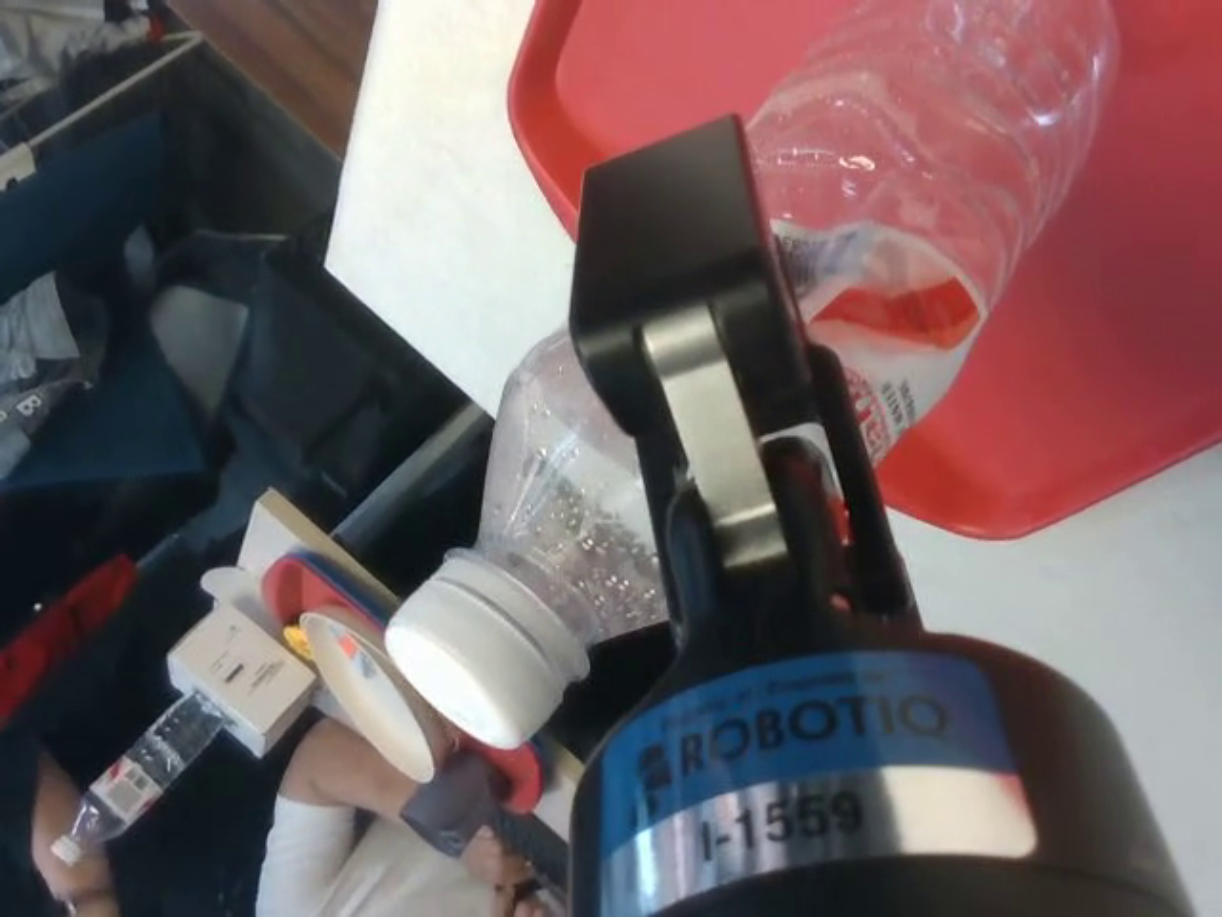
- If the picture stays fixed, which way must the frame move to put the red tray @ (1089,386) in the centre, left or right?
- Right
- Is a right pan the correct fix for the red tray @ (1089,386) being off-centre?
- Yes
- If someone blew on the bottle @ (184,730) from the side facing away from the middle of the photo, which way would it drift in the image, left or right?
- Right
